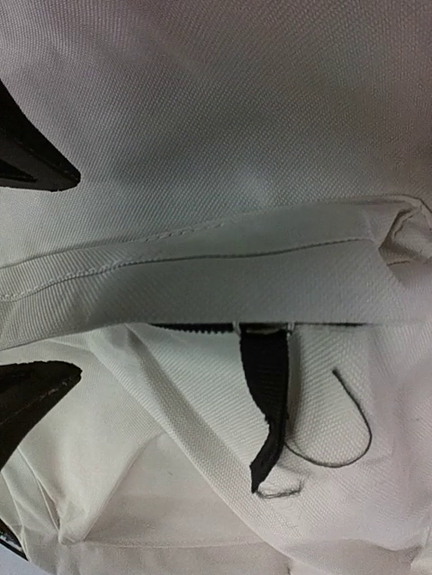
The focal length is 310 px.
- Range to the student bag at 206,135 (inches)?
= 3.8
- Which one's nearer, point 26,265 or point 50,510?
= point 26,265
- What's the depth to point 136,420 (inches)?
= 5.0
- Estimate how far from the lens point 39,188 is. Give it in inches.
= 3.5
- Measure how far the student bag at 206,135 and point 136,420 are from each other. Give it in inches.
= 4.8
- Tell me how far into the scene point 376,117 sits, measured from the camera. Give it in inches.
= 3.4
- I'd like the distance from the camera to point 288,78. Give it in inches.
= 3.4
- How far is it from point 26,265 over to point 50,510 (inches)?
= 6.6
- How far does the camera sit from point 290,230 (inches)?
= 3.8
